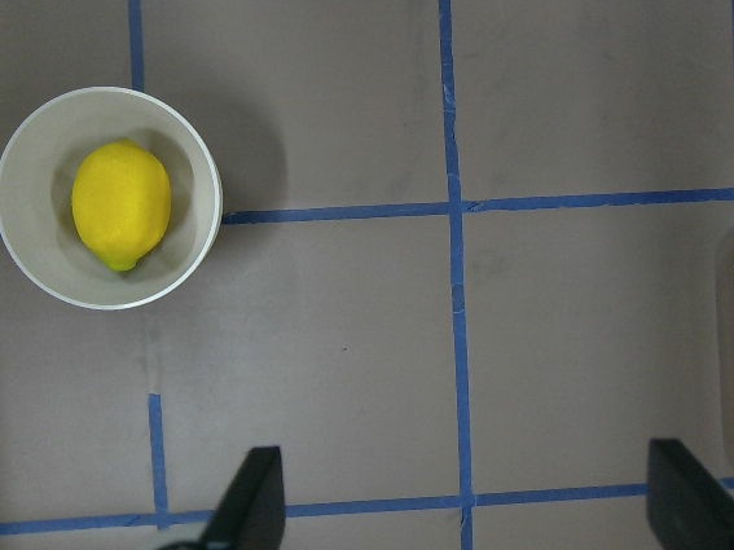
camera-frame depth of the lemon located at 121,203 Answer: ~16.4 in
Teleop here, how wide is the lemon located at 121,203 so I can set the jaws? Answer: ~3.1 in
